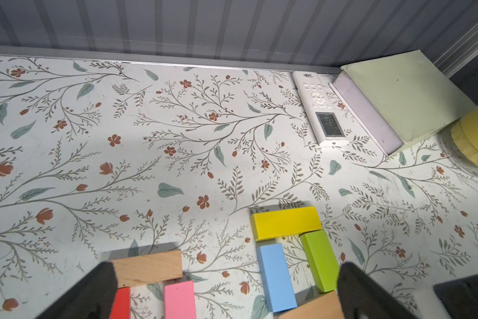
For a straight-on approach to the pink block at (180,300), what lateral and vertical repositioning does the gripper need first? Use centimeters.

left 4.3cm and down 14.3cm

Tell me the distance from the viewpoint to the light blue block at (278,286). Use centimeters.

approx. 25.2cm

Compute the x-y correction (tool frame, no approach) needed to point the gripper at the light blue block at (278,286). Use centimeters.

right 5.7cm and down 15.7cm

Could you work out how far sideways the hand must move to line up with the plain tan block at (148,269)? Use centimeters.

left 7.7cm

how far ahead along the gripper direction is the yellow block at (273,224)
Use centimeters.

approx. 15.1cm

